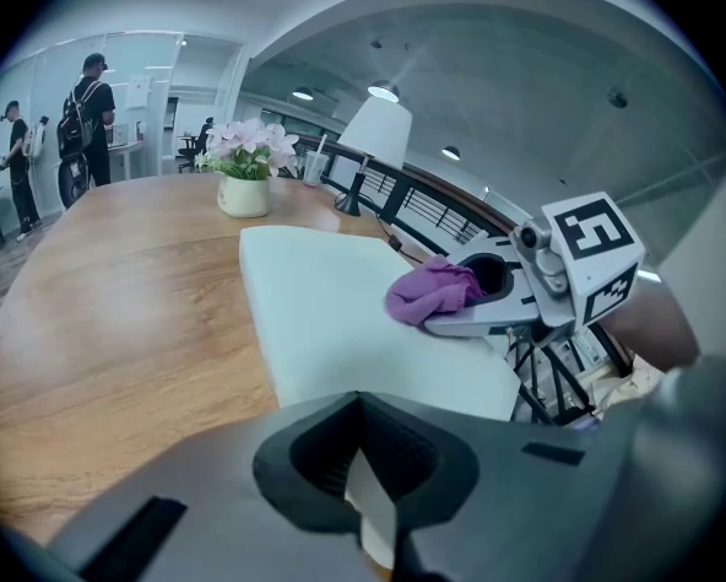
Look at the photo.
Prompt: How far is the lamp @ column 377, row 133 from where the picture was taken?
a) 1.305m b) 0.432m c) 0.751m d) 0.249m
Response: b)

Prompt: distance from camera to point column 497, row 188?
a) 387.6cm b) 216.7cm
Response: a)

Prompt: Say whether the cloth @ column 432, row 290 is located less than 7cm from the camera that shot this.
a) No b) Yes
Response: a)

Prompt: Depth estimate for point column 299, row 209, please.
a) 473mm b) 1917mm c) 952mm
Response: a)

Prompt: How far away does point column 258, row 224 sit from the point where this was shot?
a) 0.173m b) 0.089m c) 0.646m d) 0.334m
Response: d)

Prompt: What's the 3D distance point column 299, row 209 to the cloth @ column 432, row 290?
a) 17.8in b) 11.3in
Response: a)

